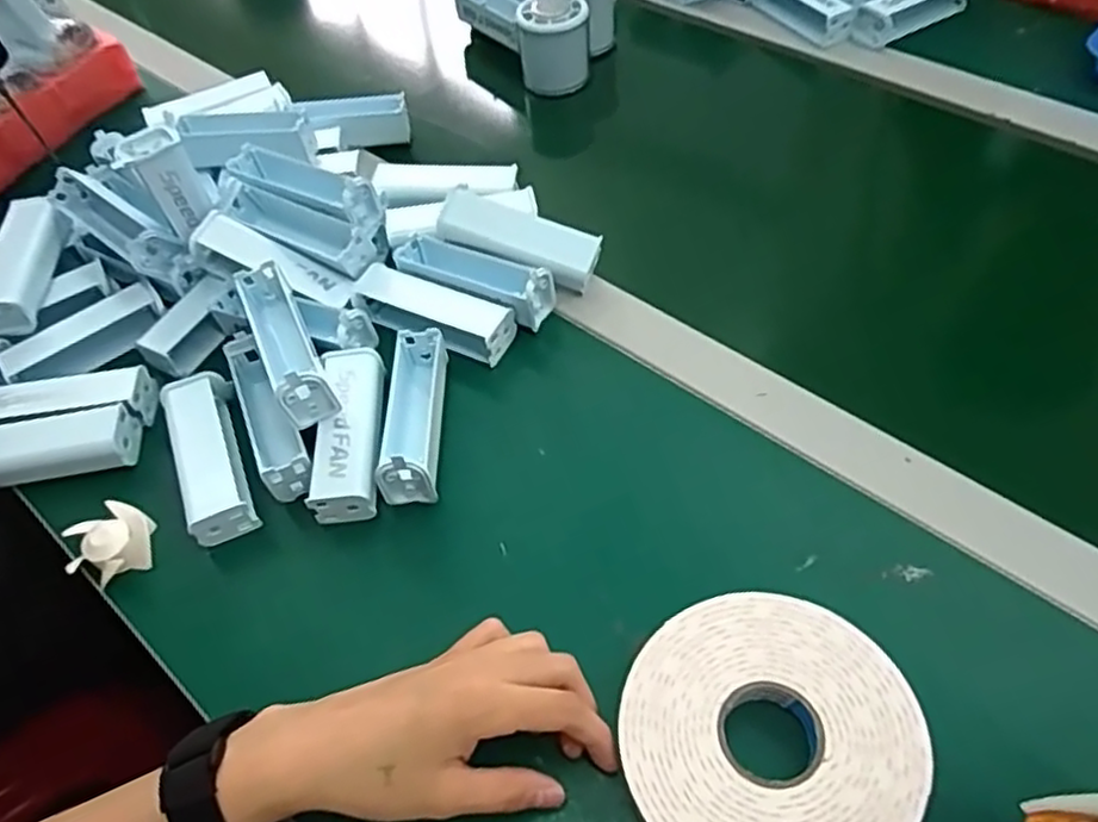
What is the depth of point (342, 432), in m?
0.425
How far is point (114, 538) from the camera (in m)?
0.408
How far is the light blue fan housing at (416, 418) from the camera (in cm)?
44.1
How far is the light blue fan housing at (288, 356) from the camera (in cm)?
44.3
